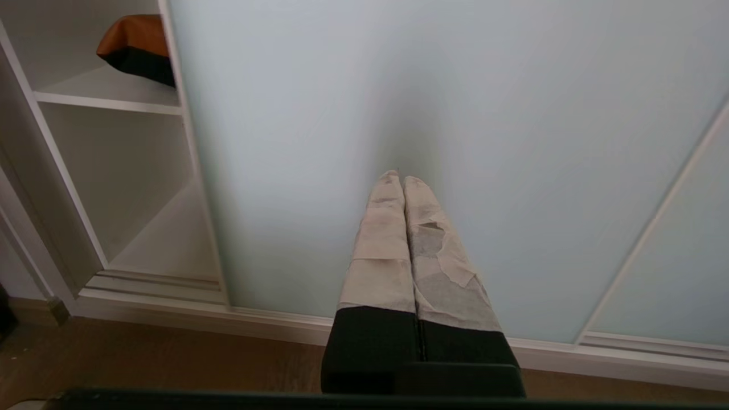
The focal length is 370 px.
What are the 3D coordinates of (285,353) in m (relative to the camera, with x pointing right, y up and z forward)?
(-0.171, -0.338, 0.836)

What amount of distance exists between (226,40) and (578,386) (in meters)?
1.001

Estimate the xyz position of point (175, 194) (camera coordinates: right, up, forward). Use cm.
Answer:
(-58.9, 3.7, 116.8)

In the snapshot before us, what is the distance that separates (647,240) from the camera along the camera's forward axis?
644 mm

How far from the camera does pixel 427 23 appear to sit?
18.69 inches

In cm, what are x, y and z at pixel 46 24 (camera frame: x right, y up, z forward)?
(-59.6, 34.7, 69.6)

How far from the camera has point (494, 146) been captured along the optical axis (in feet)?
1.847

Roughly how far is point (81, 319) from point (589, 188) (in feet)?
3.711

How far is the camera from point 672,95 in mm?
500

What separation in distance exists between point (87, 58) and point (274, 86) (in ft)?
1.788

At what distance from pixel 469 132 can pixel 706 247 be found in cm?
50.8

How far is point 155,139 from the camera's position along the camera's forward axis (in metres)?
1.041

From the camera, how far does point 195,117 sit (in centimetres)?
58.2

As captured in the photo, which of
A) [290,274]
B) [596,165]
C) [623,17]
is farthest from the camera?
[290,274]

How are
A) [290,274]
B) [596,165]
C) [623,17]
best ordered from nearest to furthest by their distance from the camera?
1. [623,17]
2. [596,165]
3. [290,274]

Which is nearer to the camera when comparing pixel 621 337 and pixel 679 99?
pixel 679 99

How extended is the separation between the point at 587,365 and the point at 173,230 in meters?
1.118

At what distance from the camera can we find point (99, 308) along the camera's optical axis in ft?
2.839

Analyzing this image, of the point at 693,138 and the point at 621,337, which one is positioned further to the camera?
the point at 621,337

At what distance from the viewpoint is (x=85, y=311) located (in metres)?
0.874

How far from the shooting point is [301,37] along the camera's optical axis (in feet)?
1.638

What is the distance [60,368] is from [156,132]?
62.0cm
